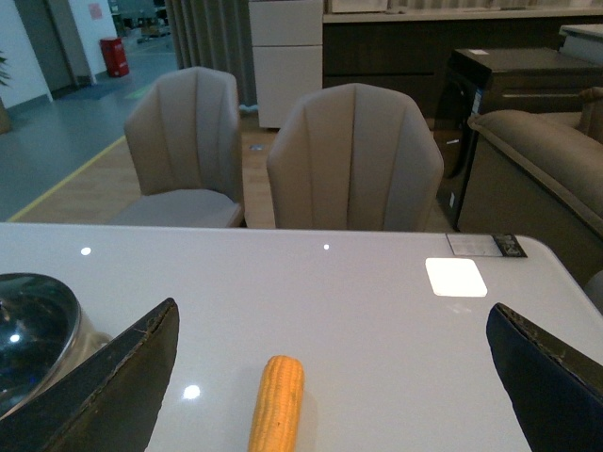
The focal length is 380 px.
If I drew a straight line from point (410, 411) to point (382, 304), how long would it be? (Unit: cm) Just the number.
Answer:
18.8
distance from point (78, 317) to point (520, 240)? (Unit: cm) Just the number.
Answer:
77.7
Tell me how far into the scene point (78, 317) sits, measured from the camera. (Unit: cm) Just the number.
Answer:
39.4
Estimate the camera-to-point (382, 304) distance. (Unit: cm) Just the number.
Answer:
61.2
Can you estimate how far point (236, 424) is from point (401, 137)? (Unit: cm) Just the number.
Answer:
81.2
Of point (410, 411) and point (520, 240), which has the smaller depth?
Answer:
point (410, 411)
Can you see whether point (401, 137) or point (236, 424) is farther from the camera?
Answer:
point (401, 137)
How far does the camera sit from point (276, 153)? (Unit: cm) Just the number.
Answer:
98.5
